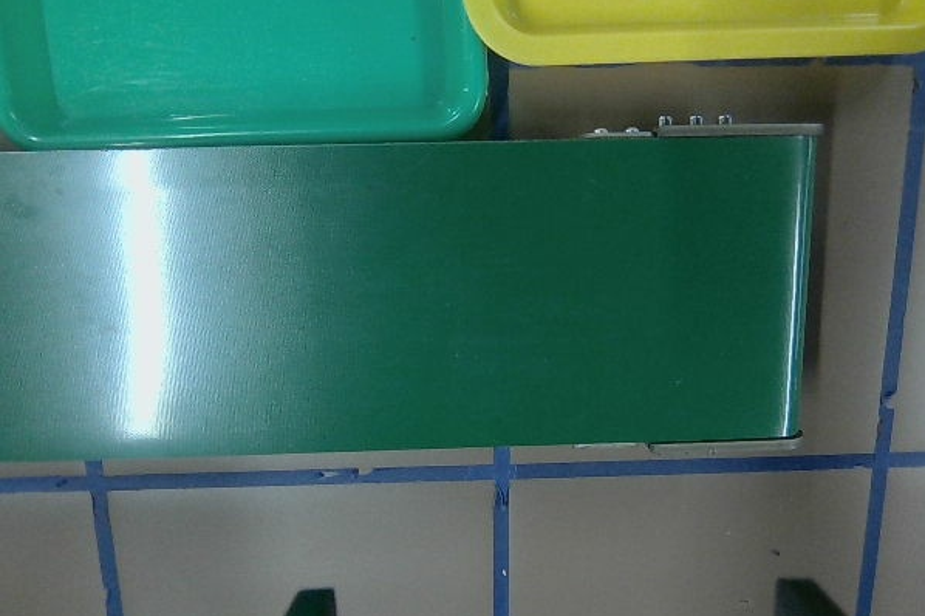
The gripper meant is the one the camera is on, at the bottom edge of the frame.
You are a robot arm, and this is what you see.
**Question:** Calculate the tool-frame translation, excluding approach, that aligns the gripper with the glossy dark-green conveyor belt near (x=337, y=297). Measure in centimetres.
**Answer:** 8.9 cm to the left; 5.7 cm up

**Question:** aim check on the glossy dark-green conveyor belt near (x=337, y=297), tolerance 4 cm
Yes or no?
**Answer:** no

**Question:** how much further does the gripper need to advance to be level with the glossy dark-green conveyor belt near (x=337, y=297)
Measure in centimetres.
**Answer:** about 19.3 cm

